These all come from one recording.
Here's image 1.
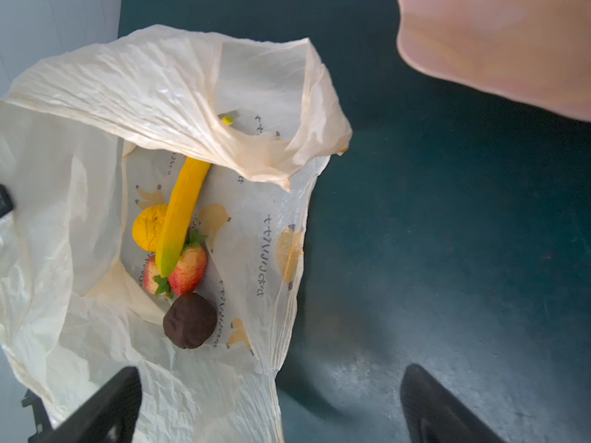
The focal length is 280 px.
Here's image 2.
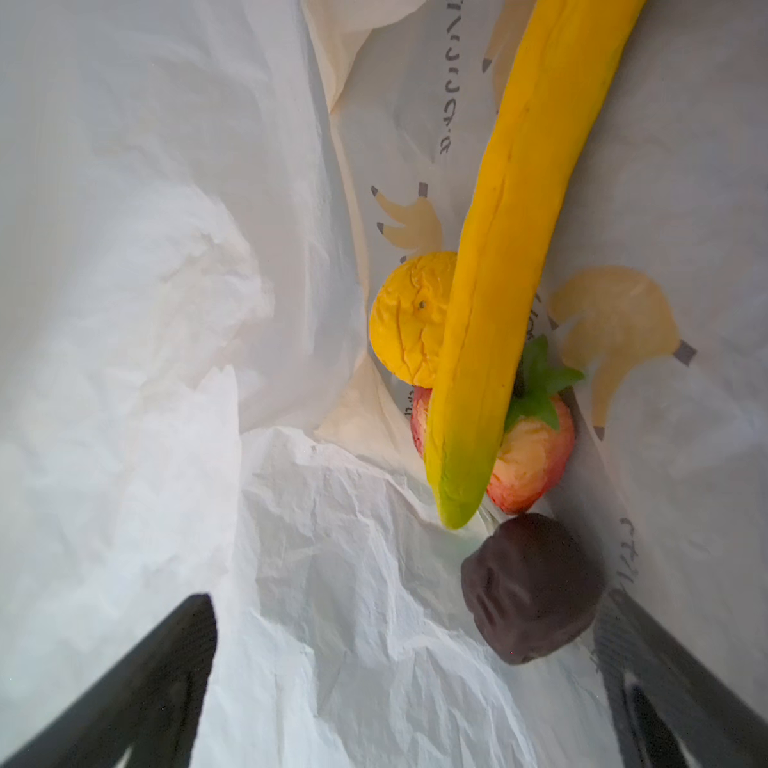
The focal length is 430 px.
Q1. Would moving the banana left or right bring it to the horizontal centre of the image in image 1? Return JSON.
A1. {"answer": "right"}

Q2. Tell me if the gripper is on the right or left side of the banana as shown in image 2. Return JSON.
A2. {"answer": "left"}

